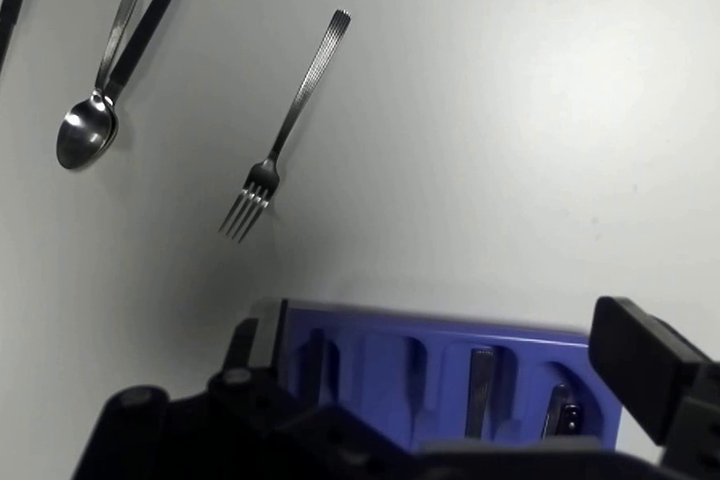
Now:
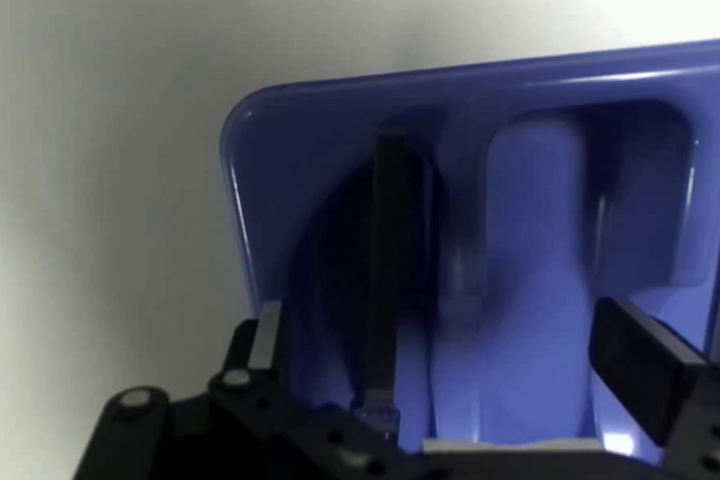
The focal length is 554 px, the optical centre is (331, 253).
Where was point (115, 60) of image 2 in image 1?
[222, 276]
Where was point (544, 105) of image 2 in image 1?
[375, 333]
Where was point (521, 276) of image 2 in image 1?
[378, 397]
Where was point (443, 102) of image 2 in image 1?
[339, 325]
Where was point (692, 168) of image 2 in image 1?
[427, 365]
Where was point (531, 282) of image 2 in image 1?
[383, 401]
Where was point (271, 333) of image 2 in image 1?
on the gripper
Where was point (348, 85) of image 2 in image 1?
[307, 313]
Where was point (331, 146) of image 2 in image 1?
[298, 333]
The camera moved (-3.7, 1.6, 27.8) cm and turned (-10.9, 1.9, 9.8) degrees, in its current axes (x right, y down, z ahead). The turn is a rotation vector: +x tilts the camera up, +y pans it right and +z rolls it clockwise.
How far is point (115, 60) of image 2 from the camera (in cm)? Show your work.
Match in image 1: (222, 276)
Lens distortion: small
With the camera's turn undone = (222, 276) rotated by (10.9, -1.9, -9.8) degrees = (198, 190)
Parallax in y = 190 - 60 = 130 px
Pixels from centre = 190 - 253 = -63 px
Depth = (focal length × move down - pixels from centre × move ahead) / parallax = (554 × 1.6 - (-63) × 27.8) / 130 = (886.4 - (-1751.4)) / 130 = 2637.8 / 130 = 20.3 cm
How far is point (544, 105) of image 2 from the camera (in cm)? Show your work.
Match in image 1: (375, 333)
Lens distortion: small
With the camera's turn undone = (375, 333) rotated by (10.9, -1.9, -9.8) degrees = (360, 220)
Parallax in x = 360 - 544 = -184 px
Pixels from centre = 360 - 331 = 29 px
Depth = (focal length × move right - pixels from centre × move ahead) / parallax = (554 × (-3.7) - 29 × 27.8) / (-184) = (-2049.8 - 806.2) / (-184) = -2856 / (-184) = 15.5 cm
